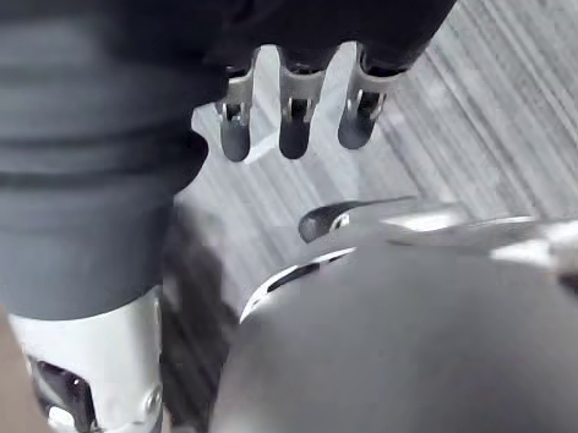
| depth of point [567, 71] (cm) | 52.6 |
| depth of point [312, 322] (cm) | 6.7 |
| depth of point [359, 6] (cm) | 7.4 |
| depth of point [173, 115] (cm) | 5.1 |
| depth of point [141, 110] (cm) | 4.7 |
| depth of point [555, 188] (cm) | 52.4 |
